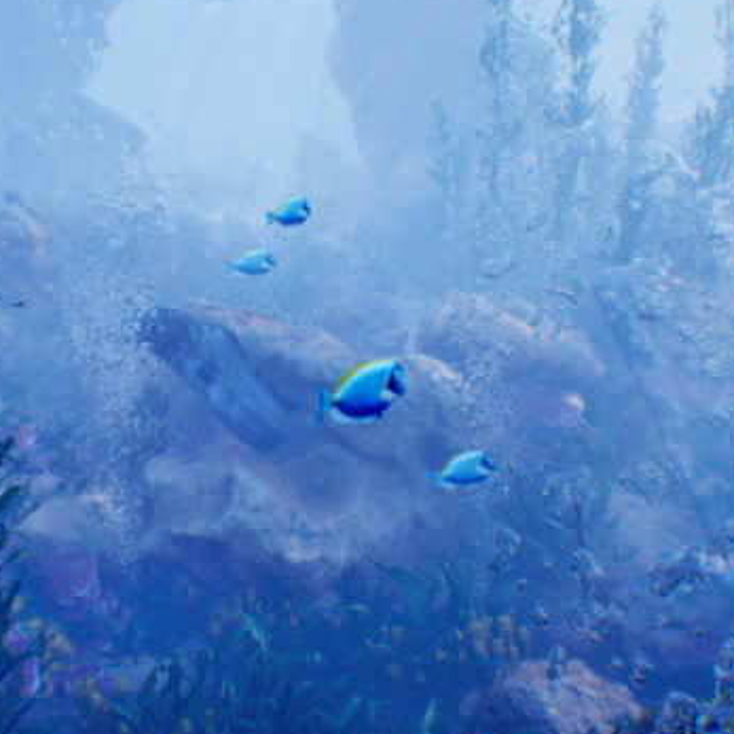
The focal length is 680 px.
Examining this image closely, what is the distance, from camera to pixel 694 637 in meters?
7.65

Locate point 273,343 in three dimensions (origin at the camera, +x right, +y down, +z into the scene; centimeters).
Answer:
(-162, -43, 1128)

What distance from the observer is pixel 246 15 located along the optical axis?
68.1 metres

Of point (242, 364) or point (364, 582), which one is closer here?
point (364, 582)

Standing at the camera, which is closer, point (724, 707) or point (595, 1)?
point (724, 707)

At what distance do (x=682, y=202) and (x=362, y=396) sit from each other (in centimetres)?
1886

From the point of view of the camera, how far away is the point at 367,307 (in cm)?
1827

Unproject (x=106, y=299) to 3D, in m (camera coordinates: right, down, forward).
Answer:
(-6.07, -1.58, 14.87)

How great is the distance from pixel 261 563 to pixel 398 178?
18894 millimetres

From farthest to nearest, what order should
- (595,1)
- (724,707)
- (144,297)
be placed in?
(595,1) > (144,297) > (724,707)

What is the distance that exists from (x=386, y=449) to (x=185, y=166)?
110ft

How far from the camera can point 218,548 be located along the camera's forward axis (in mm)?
9039

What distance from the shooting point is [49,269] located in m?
14.2

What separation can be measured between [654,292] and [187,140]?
107 feet

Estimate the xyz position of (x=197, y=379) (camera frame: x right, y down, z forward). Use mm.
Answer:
(-2576, 165, 9933)

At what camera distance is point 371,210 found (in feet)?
100

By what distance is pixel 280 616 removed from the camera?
28.1 feet

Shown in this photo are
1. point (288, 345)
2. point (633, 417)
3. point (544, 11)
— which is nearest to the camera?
point (288, 345)

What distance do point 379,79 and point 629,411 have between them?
17803 millimetres

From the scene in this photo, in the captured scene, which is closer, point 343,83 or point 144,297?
point 144,297

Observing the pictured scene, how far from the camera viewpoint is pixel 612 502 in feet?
35.8

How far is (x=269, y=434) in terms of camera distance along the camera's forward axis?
1029cm

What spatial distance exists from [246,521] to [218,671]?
6.05 ft
